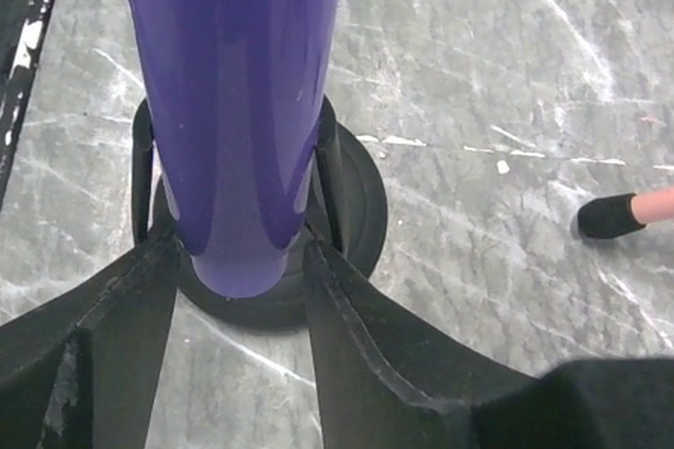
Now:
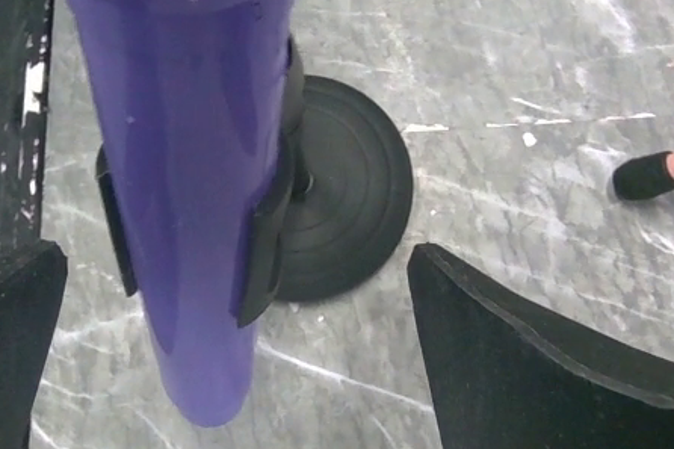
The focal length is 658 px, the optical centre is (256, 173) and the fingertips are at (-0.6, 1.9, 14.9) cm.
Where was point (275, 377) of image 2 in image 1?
[220, 361]
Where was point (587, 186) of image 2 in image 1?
[552, 220]
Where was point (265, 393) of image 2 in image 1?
[206, 376]
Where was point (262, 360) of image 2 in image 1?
[208, 342]
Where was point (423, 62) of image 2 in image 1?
[412, 80]
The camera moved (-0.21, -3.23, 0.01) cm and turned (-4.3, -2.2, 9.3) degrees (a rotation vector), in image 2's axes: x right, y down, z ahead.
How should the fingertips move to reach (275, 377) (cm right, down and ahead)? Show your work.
Match in image 1: (220, 361)
Lens distortion: small
Without the rotation = (220, 361) rotated by (4.3, 2.2, -9.3) degrees = (272, 310)
Disparity in y = 310 - 377 = -67 px
Pixels from centre = 310 - 173 = 137 px
Depth = (focal length · move down - pixels from centre · move ahead) / disparity = (658 · (-3.23) - 137 · 0.01) / (-67) = (-2125.34 - 1.37) / (-67) = -2126.71 / (-67) = 31.7 cm
Right of the camera = (x - centre x) · depth / focal length = (275 - 256) · 31.7 / 658 = 0.9 cm
Down from the camera = (y - centre y) · depth / focal length = (377 - 173) · 31.7 / 658 = 9.8 cm
From the fingertips = (right, down, depth) - fingertips = (0.9, 9.8, 31.7) - (-0.6, 1.9, 14.9) = (1.5, 7.9, 16.8) cm
Between the fingers? no
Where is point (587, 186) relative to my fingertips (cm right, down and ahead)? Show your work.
Match in image 1: (552, 220)
Lens distortion: small
Without the rotation = (552, 220) rotated by (4.3, 2.2, -9.3) degrees = (583, 120)
Disparity in y = 120 - 186 = -66 px
Pixels from centre = 120 - 173 = -53 px
Depth = (focal length · move down - pixels from centre · move ahead) / disparity = (658 · (-3.23) - (-53) · 0.01) / (-66) = (-2125.34 - (-0.53)) / (-66) = -2124.81 / (-66) = 32.2 cm
Right of the camera = (x - centre x) · depth / focal length = (587 - 256) · 32.2 / 658 = 16.2 cm
Down from the camera = (y - centre y) · depth / focal length = (186 - 173) · 32.2 / 658 = 0.6 cm
From the fingertips = (right, down, depth) - fingertips = (16.2, 0.6, 32.2) - (-0.6, 1.9, 14.9) = (16.8, -1.3, 17.3) cm
Between the fingers? no
